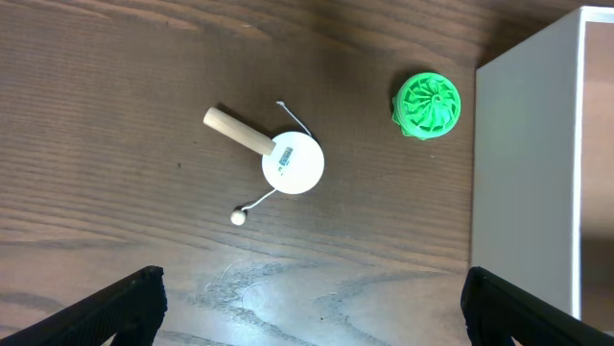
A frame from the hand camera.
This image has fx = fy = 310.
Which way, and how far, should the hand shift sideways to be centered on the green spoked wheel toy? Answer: Right 92 mm.
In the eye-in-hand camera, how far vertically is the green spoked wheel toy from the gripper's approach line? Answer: Up 18 mm.
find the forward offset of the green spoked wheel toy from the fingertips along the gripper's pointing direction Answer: Approx. 172 mm.
